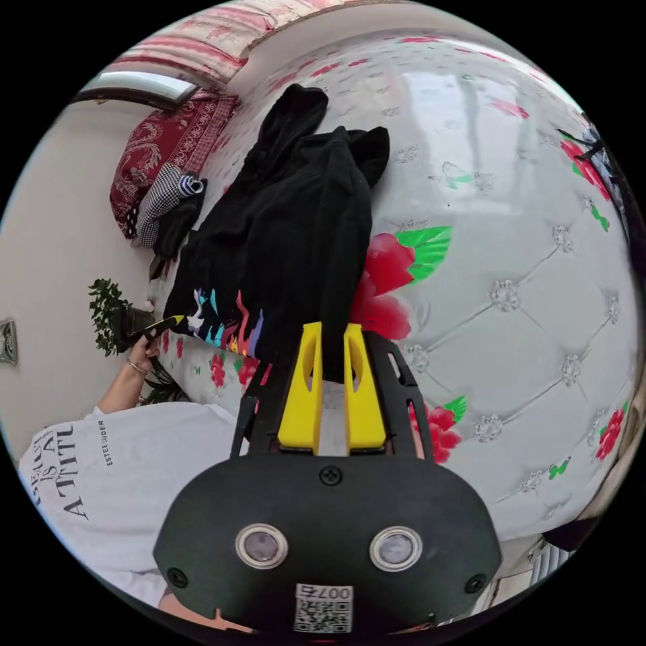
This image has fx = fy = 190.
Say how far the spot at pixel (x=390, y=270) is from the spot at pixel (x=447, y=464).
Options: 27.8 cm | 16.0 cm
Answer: 27.8 cm
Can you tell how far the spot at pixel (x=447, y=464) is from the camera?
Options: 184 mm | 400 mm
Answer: 184 mm
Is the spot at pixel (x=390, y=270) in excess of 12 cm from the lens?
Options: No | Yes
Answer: Yes
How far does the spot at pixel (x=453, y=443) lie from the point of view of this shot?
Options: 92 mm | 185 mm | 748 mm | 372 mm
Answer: 185 mm
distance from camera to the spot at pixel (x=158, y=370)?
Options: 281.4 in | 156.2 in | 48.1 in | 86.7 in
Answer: 48.1 in
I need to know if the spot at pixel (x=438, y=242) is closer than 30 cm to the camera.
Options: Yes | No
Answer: Yes
